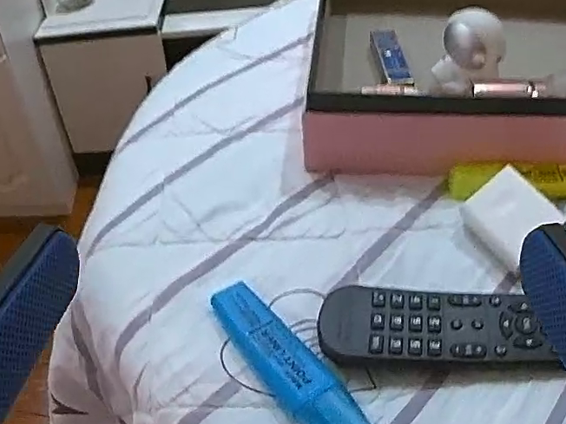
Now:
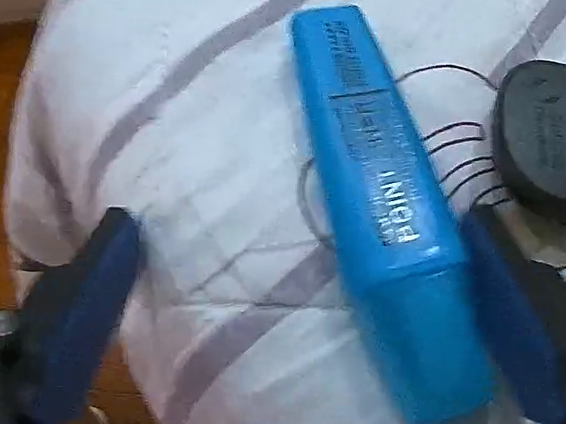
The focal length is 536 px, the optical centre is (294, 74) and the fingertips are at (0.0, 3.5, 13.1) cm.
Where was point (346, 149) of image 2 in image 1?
[249, 334]
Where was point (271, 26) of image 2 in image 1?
[210, 271]
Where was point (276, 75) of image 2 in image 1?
[210, 300]
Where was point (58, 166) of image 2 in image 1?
[93, 345]
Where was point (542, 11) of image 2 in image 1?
[366, 252]
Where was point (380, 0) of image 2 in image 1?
[269, 254]
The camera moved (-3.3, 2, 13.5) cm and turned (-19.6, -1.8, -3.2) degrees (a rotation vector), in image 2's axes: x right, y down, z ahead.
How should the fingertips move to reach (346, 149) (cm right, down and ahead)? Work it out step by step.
Match in image 1: (249, 334)
Lens distortion: too large to triangulate
Depth by eye ≈ 11.3 cm
Right of the camera = (x - centre x) × depth / focal length = (346 - 294) × 11.3 / 536 = 1.1 cm
Down from the camera = (y - centre y) × depth / focal length = (149 - 74) × 11.3 / 536 = 1.6 cm
Offset = (right, down, depth) - fingertips = (1.1, 1.6, 11.3) - (0.0, 3.5, 13.1) = (1.1, -1.9, -1.8) cm
If I closed now, would that point be between the fingertips? no
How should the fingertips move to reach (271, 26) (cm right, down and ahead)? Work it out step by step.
Match in image 1: (210, 271)
Lens distortion: too large to triangulate
Depth by eye ≈ 15.2 cm
Right of the camera = (x - centre x) × depth / focal length = (271 - 294) × 15.2 / 536 = -0.7 cm
Down from the camera = (y - centre y) × depth / focal length = (26 - 74) × 15.2 / 536 = -1.4 cm
Offset = (right, down, depth) - fingertips = (-0.7, -1.4, 15.2) - (0.0, 3.5, 13.1) = (-0.7, -4.9, 2.1) cm
If I closed now, would that point be between the fingertips? no
